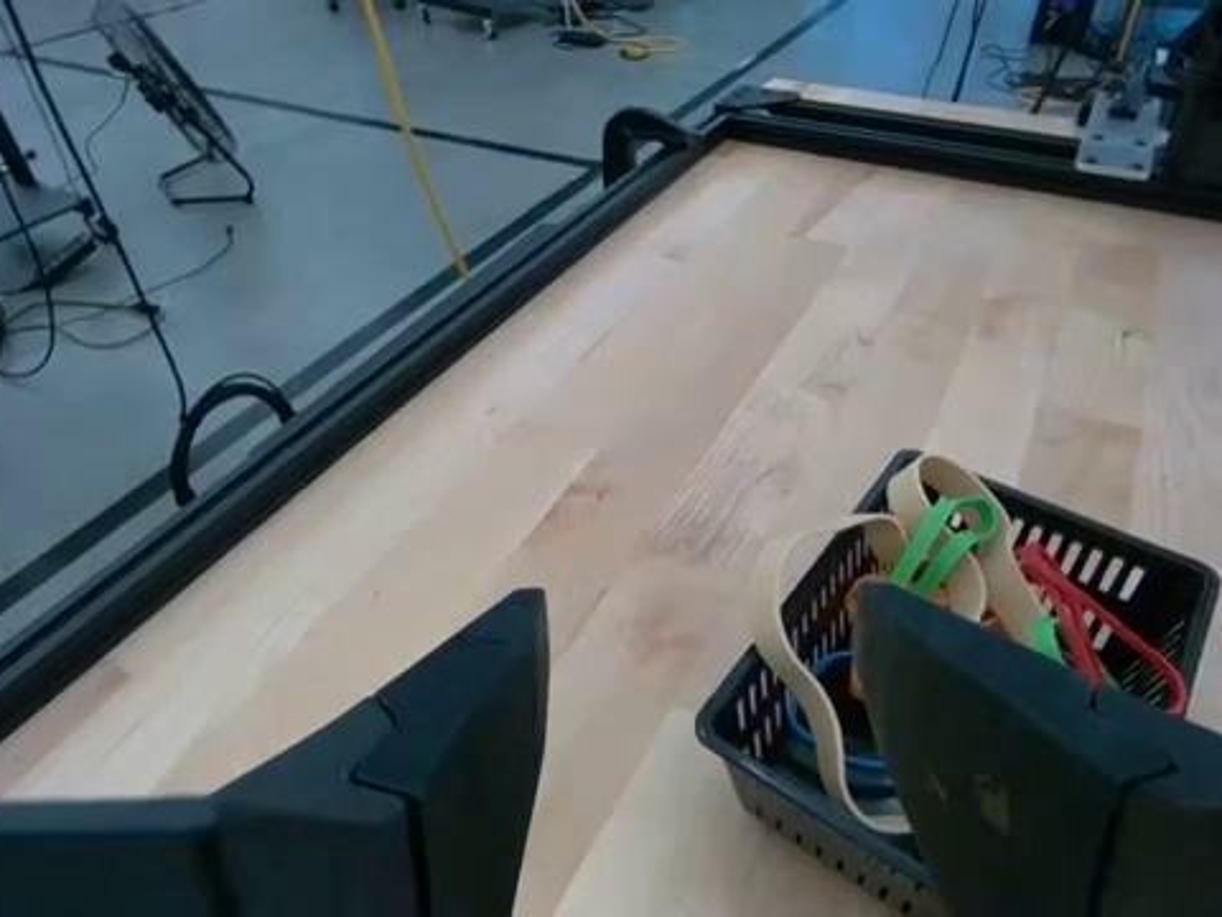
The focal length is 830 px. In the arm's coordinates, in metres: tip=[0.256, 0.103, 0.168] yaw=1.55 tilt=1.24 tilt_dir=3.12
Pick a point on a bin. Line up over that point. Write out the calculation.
Bin: at (813, 811)
Spot straight below the gripper: below the image
Offset right in the image ≈ 0.039 m
Offset up in the image ≈ 0.037 m
Image right, in the arm's axes = (cos(yaw), sin(yaw)) = (cos(1.55), sin(1.55)) = (0.021, 1.000)
Image up, in the arm's axes = (-sin(yaw), cos(yaw)) = (-1.000, 0.021)
Move = offset right × image right + offset up × image up = 0.039 × (0.021, 1.000) + 0.037 × (-1.000, 0.021) = (-0.036, 0.040) m
Target = tip + move = (0.256, 0.103) + (-0.036, 0.040) = (0.220, 0.143) m
Length of the move = √((-0.036)² + 0.040²) = 0.054 m
Lined up before the move (within 0.02 m)? 0.054 ≥ 0.02, so no
